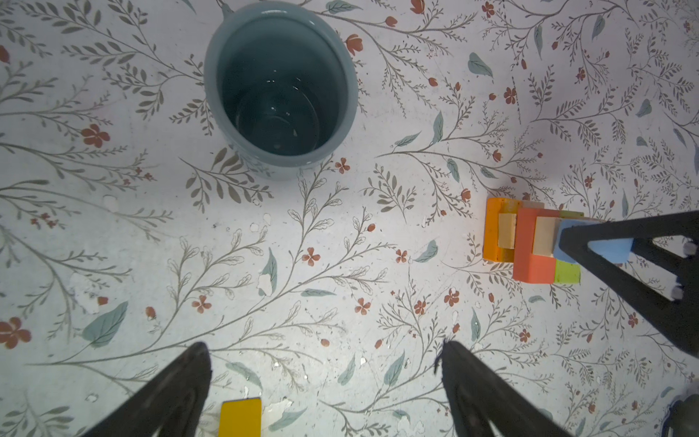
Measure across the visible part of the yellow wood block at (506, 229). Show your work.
Real span ≈ 3.1 cm
Endpoints: (505, 248), (507, 213)
Apparent span = sqrt((507 - 505)^2 + (248 - 213)^2) = 35 px
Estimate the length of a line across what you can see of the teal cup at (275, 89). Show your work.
Real span ≈ 7.5 cm
Endpoints: (206, 97), (356, 80)
Apparent span = sqrt((356 - 206)^2 + (97 - 80)^2) = 151 px
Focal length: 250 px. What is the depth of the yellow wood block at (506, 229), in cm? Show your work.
Depth = focal length * real span / apparent span = 250 * 3.1 / 35 = 22.1 cm
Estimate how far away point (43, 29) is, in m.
0.156
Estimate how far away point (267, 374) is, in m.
0.196
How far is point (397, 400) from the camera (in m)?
0.227
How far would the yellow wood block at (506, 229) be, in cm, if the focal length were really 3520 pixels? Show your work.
Depth = focal length * real span / apparent span = 3520 * 3.1 / 35 = 311.8 cm
